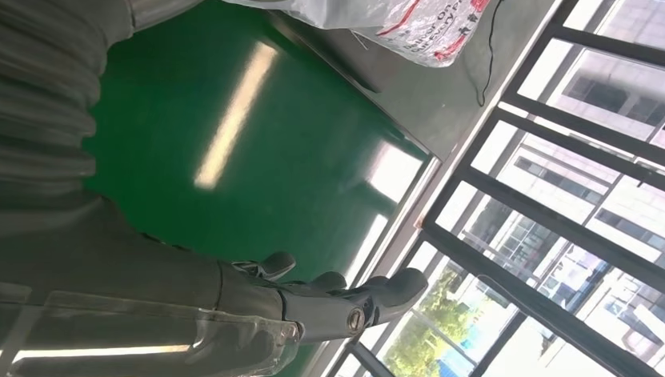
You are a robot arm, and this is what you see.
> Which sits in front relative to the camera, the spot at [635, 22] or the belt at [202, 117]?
Measured from the camera, the closer of the spot at [635, 22] and the belt at [202, 117] is the belt at [202, 117].
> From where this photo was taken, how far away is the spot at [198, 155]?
The photo places the spot at [198, 155] at a depth of 0.284 m.
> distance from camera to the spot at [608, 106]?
The photo places the spot at [608, 106] at a depth of 2.203 m.
